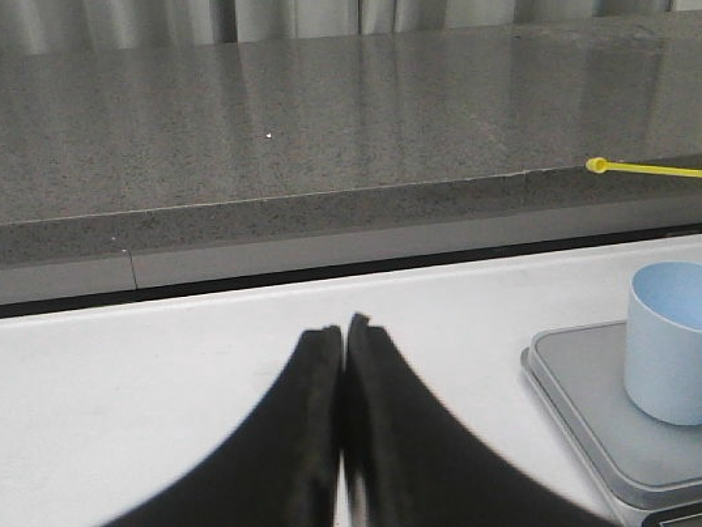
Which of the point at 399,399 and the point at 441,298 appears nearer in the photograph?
the point at 399,399

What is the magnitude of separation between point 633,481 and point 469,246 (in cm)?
30.3

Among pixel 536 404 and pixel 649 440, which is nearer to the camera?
pixel 649 440

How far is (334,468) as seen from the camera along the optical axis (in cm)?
9.5

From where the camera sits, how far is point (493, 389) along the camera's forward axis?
1.639 ft

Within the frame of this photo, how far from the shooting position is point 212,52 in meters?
1.035

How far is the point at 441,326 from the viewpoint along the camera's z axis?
0.565 metres

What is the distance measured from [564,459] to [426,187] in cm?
25.9

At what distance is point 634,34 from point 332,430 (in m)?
1.149

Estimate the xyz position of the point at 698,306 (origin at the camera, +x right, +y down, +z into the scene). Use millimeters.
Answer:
(221, 27, 417)

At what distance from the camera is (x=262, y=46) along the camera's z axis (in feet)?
3.514

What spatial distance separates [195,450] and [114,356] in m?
0.134

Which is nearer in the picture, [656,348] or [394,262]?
[656,348]

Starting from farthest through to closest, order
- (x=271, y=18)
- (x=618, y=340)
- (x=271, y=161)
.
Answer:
(x=271, y=18)
(x=271, y=161)
(x=618, y=340)

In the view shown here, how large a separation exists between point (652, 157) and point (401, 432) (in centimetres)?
62.4

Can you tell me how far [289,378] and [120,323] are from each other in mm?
516

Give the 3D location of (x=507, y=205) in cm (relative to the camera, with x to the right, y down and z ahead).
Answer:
(15.1, -5.6, 61.9)

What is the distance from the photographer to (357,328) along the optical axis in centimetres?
12.4

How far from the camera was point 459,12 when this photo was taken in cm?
118.3

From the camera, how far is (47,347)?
1.814 ft

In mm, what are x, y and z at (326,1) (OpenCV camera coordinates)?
(-43, -455, 1091)

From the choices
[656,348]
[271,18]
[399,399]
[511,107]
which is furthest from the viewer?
[271,18]

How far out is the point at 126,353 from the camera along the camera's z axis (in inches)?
21.39
